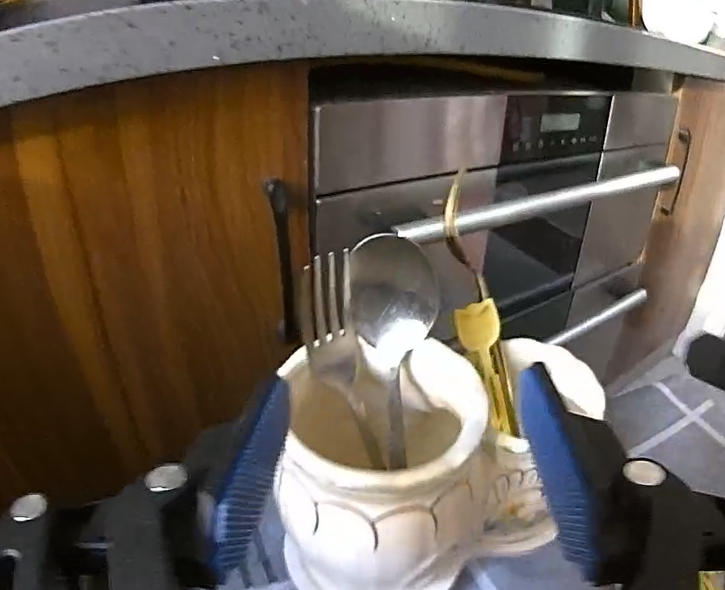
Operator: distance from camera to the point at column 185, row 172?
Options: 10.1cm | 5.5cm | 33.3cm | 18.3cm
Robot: 33.3cm
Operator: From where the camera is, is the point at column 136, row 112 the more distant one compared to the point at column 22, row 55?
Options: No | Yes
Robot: Yes
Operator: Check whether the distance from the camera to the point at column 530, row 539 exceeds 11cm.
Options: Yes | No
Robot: Yes
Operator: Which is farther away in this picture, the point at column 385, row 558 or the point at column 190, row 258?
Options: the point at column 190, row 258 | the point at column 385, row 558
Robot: the point at column 190, row 258
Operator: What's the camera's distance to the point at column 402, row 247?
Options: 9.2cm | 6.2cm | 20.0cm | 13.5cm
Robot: 20.0cm
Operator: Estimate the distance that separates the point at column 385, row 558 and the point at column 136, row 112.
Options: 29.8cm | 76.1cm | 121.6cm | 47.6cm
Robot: 29.8cm
